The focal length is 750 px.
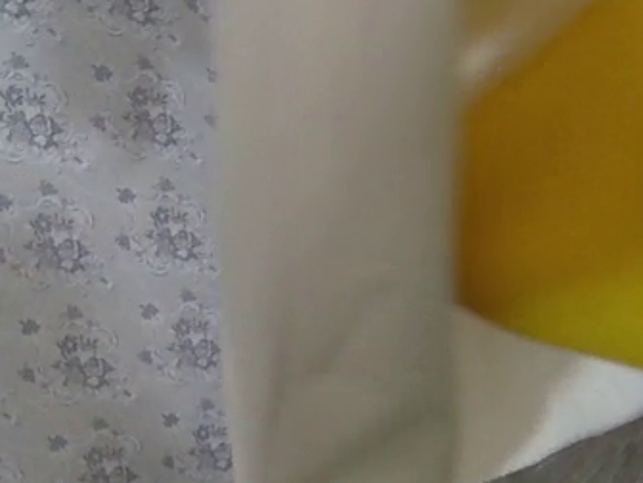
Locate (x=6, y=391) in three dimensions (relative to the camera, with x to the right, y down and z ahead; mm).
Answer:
(-219, 104, 509)

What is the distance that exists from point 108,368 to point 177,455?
0.090 meters

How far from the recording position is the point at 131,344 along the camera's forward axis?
0.556 meters

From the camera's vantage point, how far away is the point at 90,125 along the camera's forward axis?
539mm

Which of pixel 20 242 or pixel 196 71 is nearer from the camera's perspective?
pixel 20 242

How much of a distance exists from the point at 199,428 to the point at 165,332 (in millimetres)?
84

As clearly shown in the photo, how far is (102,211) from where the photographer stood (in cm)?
54.4

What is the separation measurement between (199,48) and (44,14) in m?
0.113

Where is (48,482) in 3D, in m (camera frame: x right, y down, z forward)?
(-0.197, 0.173, 0.525)

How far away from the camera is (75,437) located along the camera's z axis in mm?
534

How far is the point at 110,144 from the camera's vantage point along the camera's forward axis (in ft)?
1.790

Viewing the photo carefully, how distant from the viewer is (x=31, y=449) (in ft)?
1.699

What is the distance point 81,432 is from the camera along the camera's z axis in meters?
0.536

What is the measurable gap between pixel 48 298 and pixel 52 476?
129 mm

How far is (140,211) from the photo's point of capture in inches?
21.99

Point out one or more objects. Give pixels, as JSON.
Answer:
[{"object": "white paper strip", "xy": [335, 332]}]
